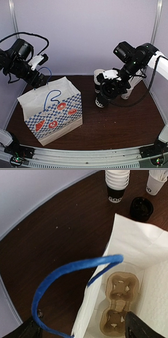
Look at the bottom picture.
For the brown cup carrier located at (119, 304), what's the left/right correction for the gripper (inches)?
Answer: 4.5in right, roughly.
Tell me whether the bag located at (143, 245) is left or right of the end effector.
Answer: I'd say right.
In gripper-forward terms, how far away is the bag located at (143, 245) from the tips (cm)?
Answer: The bag located at (143, 245): 13.7cm.
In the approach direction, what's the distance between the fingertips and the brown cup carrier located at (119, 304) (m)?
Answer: Close to 0.189m.
